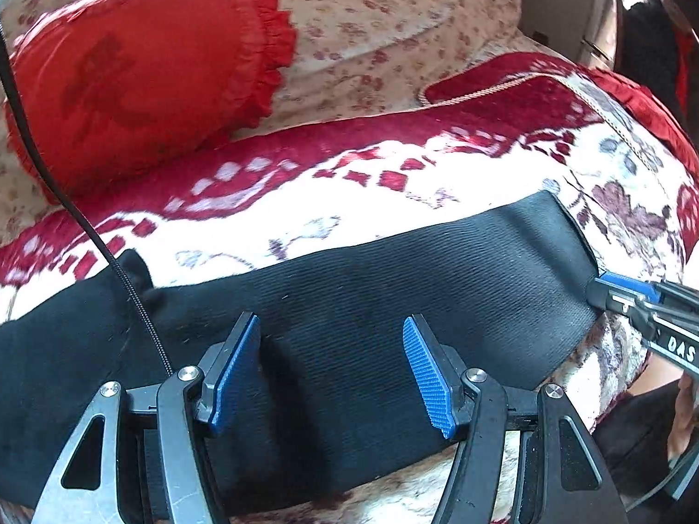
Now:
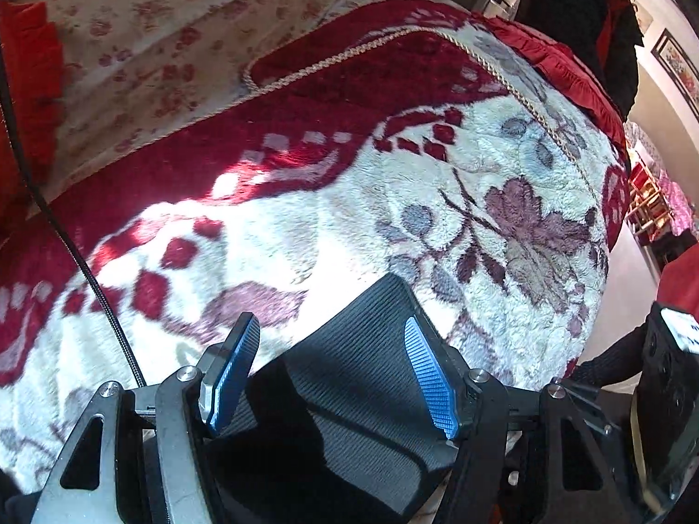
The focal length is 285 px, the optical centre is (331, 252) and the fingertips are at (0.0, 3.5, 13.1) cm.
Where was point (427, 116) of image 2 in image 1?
[551, 136]
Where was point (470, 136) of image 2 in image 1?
[579, 151]
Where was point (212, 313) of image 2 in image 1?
[441, 193]
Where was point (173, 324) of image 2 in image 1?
[412, 195]
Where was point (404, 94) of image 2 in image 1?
[535, 120]
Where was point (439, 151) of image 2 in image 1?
[560, 158]
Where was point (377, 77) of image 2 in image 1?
[516, 106]
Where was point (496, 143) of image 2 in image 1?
[597, 156]
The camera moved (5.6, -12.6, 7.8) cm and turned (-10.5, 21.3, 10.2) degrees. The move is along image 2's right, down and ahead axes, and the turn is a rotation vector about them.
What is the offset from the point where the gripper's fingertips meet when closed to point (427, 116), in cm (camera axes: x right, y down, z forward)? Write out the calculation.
In image 1: (551, 136)
Lens distortion: too large to triangulate
Estimated depth ≈ 26.6 cm
Right of the camera ≈ 10.2 cm
Down from the camera ≈ -14.5 cm
From the fingertips = (right, down, depth) − fingertips = (10.2, -14.5, 26.6) − (0.0, 3.5, 13.1) = (10.2, -18.0, 13.5) cm
Between the fingers? no
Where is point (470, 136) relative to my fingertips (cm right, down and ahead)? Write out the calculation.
In image 1: (579, 151)
Lens distortion: too large to triangulate
Estimated depth ≈ 25.6 cm
Right of the camera ≈ 14.6 cm
Down from the camera ≈ -12.1 cm
From the fingertips = (right, down, depth) − fingertips = (14.6, -12.1, 25.6) − (0.0, 3.5, 13.1) = (14.6, -15.6, 12.5) cm
Between the fingers? no
